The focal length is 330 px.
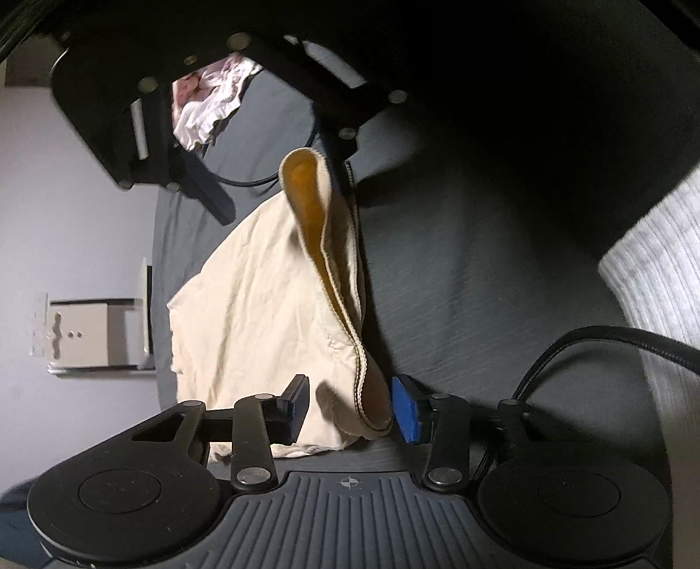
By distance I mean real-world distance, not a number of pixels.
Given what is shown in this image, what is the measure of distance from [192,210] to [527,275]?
48.2cm

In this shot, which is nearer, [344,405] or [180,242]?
[344,405]

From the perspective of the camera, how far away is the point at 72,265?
50.26 inches

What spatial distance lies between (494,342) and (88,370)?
5.698ft

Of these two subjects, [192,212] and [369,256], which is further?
[192,212]

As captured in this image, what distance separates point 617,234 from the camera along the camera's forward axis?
90 millimetres

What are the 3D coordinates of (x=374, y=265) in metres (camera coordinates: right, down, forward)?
(0.014, -0.021, 0.180)

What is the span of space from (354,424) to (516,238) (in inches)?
4.37

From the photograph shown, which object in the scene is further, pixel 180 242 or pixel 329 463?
pixel 180 242

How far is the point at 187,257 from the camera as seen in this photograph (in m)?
0.45

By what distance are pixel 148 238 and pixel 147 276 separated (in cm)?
63.9

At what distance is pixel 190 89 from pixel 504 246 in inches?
19.74

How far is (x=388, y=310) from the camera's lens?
17.3cm

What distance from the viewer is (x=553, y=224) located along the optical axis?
10.9 centimetres

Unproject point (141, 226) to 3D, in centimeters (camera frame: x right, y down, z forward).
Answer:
(-124.6, -46.6, 163.2)

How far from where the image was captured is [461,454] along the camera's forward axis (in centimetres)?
6.9

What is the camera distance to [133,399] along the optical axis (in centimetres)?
135.8

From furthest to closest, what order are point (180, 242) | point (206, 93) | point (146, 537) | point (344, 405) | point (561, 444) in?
point (180, 242) → point (206, 93) → point (344, 405) → point (561, 444) → point (146, 537)

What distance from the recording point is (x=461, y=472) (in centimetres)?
6.2

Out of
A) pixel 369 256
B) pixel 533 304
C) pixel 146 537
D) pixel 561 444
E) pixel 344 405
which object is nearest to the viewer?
pixel 146 537

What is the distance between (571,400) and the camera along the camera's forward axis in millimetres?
102

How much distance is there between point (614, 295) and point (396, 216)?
0.12m

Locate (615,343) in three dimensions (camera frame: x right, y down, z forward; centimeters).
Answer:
(9.9, 1.5, 9.1)
